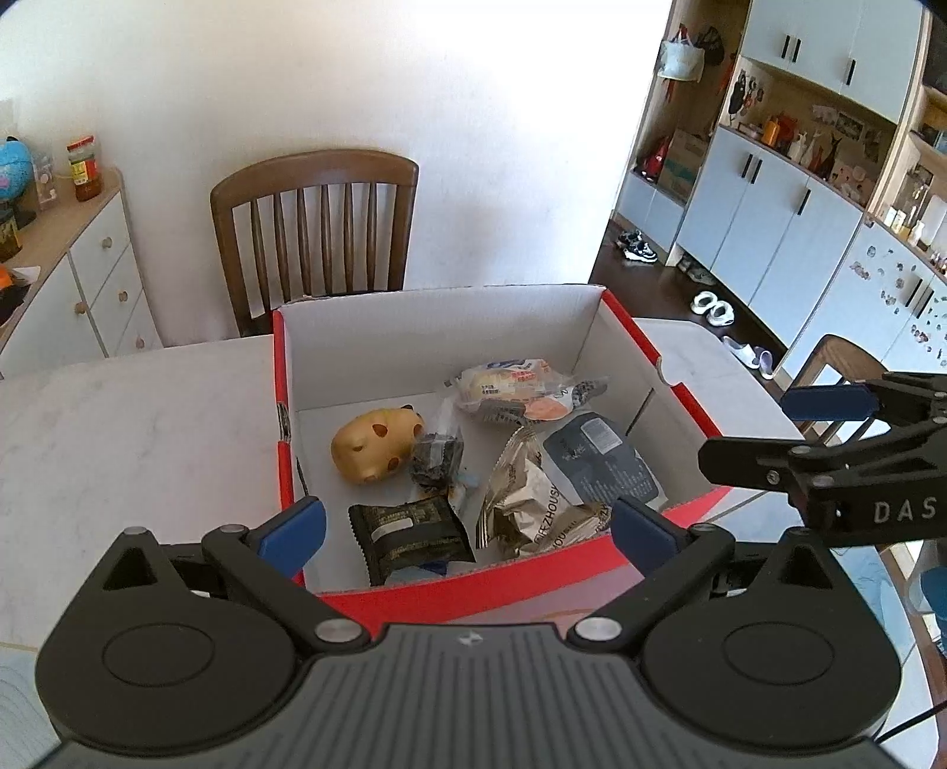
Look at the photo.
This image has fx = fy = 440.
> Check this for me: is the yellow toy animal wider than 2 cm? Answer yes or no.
yes
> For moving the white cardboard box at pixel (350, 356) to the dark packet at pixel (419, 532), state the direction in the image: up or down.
down
